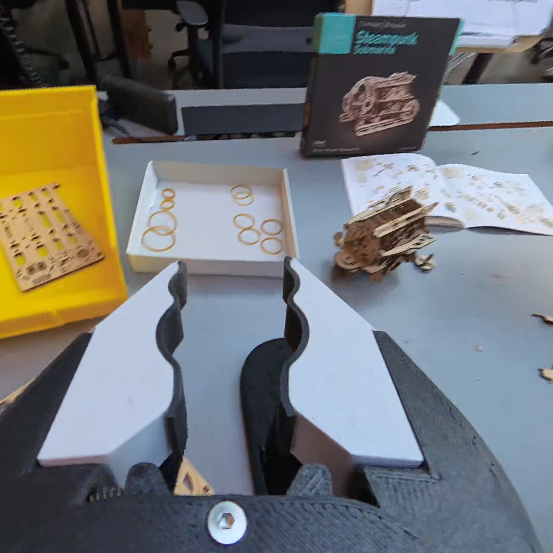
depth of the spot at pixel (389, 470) 63 millimeters, roughly.
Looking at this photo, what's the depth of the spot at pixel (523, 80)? I'd estimate 3043 millimeters.
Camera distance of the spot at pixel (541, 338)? The spot at pixel (541, 338) sits about 395 millimeters away.
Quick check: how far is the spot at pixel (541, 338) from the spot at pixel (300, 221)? Estimated: 297 millimeters.
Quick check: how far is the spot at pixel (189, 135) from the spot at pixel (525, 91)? They're about 759 millimeters apart.
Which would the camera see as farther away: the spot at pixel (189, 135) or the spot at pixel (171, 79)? The spot at pixel (171, 79), by depth.
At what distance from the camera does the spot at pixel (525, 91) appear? Its depth is about 825 millimeters.
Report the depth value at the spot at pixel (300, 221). I'd estimate 456 millimeters.
